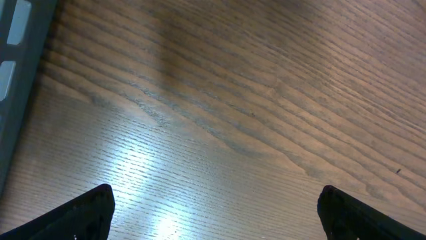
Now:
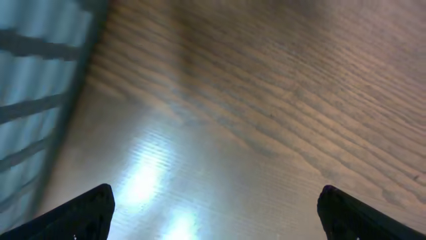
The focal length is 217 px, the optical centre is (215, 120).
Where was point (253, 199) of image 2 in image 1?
[236, 202]
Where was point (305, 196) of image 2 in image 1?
[290, 195]
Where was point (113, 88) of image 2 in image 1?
[76, 89]
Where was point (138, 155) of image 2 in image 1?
[110, 161]
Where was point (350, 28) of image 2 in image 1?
[333, 18]
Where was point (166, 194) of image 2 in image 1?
[143, 201]
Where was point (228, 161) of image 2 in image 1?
[208, 164]
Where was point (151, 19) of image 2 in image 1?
[115, 10]
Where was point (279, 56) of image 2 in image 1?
[259, 50]
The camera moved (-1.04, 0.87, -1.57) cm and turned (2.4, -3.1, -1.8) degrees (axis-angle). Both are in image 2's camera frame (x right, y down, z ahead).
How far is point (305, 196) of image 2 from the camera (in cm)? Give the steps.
Match in image 1: (290, 195)
Lens distortion: small
With the camera's turn undone = (290, 195) rotated by (-2.4, 3.1, 1.8) degrees = (302, 210)
Parallax in y = 210 - 196 = 14 px
Pixels from centre = 210 - 120 = 90 px
Depth = (focal length * move down - pixels from centre * move ahead) / parallax = (217 * 0.87 - 90 * (-1.57)) / 14 = (188.79 - (-141.3)) / 14 = 330.09 / 14 = 23.6 cm
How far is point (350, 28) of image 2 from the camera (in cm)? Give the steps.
Match in image 1: (333, 18)
Lens distortion: small
With the camera's turn undone = (333, 18) rotated by (-2.4, 3.1, 1.8) degrees = (349, 30)
Parallax in y = 30 - 28 = 2 px, too small to triangulate
Depth by eye ~ 21.4 cm
